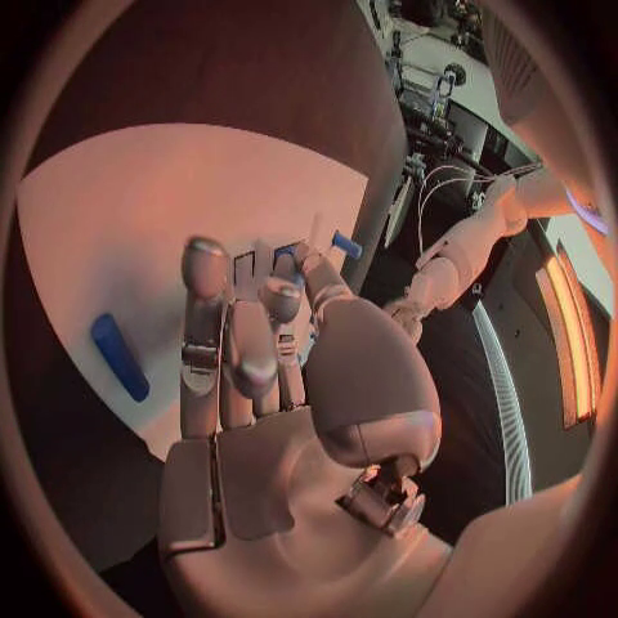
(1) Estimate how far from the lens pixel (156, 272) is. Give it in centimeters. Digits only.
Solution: 7.5
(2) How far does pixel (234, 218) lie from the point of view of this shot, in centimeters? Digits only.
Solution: 10.7
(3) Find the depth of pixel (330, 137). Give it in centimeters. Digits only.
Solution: 14.3
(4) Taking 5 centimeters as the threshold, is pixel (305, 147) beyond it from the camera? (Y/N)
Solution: Y
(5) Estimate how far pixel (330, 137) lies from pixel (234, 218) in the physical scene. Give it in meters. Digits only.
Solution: 0.123
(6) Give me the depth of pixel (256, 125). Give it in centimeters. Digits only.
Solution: 8.4
